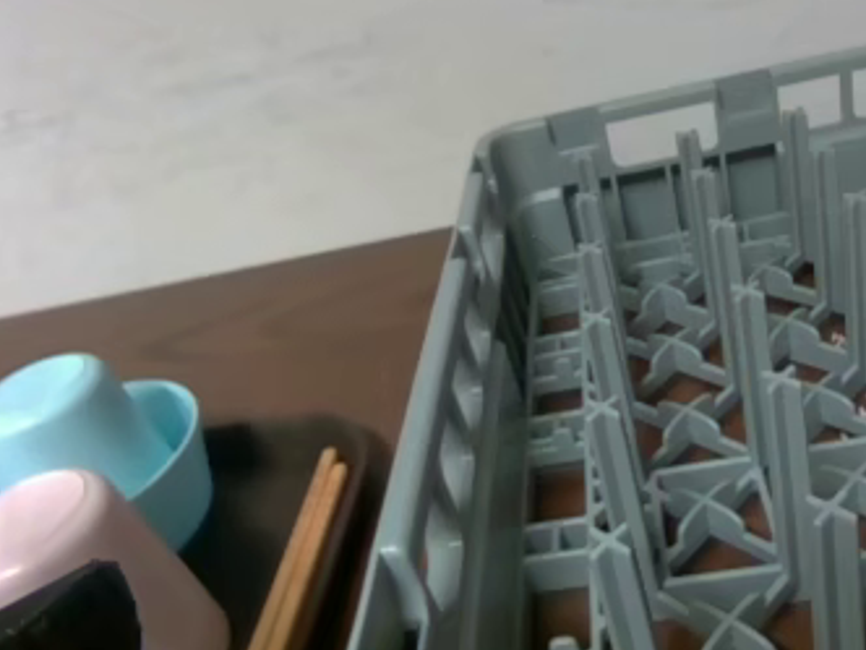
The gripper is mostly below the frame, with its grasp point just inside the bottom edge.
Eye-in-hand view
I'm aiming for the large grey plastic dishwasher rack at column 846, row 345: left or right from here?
Looks like right.

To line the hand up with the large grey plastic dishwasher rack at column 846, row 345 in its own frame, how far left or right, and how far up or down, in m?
Shift 0.138 m to the right and 0.094 m down.

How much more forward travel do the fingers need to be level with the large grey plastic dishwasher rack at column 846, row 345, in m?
Estimated 0.270 m.

